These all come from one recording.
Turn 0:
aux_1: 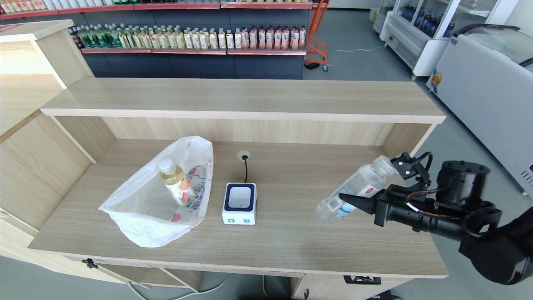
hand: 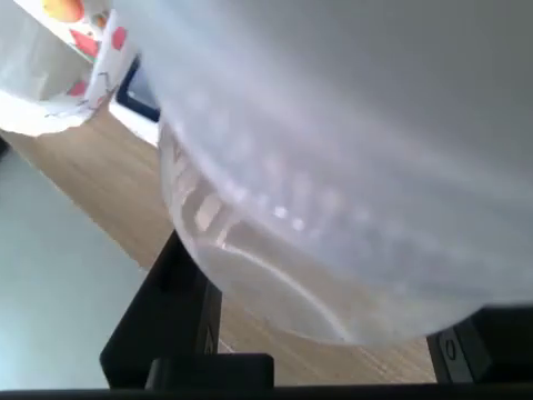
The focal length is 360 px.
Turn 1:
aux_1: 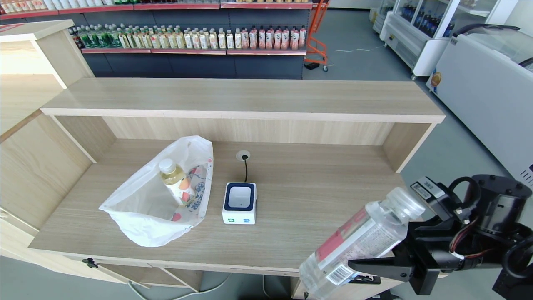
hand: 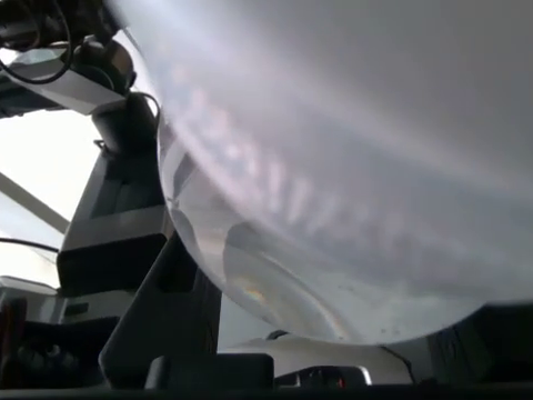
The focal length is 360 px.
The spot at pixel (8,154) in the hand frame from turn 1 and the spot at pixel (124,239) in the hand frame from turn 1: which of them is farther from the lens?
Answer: The spot at pixel (8,154) in the hand frame from turn 1
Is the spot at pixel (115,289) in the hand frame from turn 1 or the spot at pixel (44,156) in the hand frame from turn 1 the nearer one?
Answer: The spot at pixel (115,289) in the hand frame from turn 1
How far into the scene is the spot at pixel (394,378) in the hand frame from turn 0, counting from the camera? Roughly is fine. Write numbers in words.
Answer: Twenty-six centimetres
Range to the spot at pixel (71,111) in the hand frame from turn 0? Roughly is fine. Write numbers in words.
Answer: Forty-four centimetres
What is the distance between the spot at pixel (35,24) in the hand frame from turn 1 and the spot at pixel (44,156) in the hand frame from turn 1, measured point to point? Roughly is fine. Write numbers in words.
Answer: One hundred fifty-nine centimetres
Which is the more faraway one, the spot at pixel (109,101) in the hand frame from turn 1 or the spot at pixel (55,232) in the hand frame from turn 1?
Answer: The spot at pixel (55,232) in the hand frame from turn 1
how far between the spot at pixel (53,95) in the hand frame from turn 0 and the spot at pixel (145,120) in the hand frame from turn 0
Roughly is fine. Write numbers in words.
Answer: Twenty centimetres
